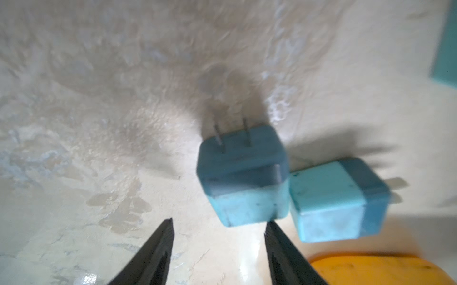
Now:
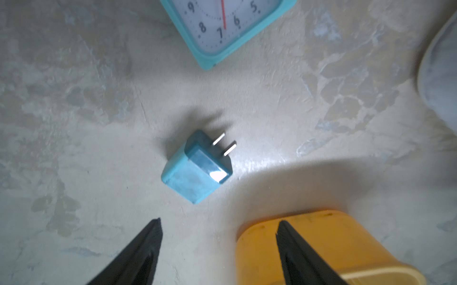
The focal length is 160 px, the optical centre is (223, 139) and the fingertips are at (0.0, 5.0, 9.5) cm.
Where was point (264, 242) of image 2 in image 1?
[355, 282]
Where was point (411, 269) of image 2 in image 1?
out of view
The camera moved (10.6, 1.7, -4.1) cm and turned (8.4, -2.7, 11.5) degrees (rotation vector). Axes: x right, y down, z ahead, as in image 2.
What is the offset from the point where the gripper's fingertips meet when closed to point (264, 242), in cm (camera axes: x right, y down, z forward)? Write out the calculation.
Same point in image 1: (355, 282)
Lens distortion: small
Corrected for the turn = (355, 282) rotated by (-8.4, 2.7, -11.5) degrees = (425, 301)
Parallax in x = 425 − 264 = 161 px
Pixels from centre = 425 − 223 = 202 px
Depth = (focal length × move right − pixels from centre × move ahead) / parallax = (160 × 10.6 − 202 × (-4.1)) / 161 = (1696 − (-828.2)) / 161 = 2524.2 / 161 = 15.7 cm
Right of the camera ≈ 4.0 cm
Down from the camera ≈ 9.5 cm
From the fingertips = (right, down, depth) − fingertips = (4.0, 9.5, 15.7) − (0.0, 5.0, 9.5) = (4.0, 4.5, 6.2) cm
Is that point where the fingertips would close? no
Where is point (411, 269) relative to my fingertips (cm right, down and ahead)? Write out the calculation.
Same point in image 1: out of view, so can't triangulate
Depth ≈ 11.9 cm
Right of the camera ≈ 14.0 cm
Down from the camera ≈ 9.1 cm
From the fingertips = (right, down, depth) − fingertips = (14.0, 9.1, 11.9) − (0.0, 5.0, 9.5) = (14.0, 4.1, 2.4) cm
Is that point where the fingertips would close? no
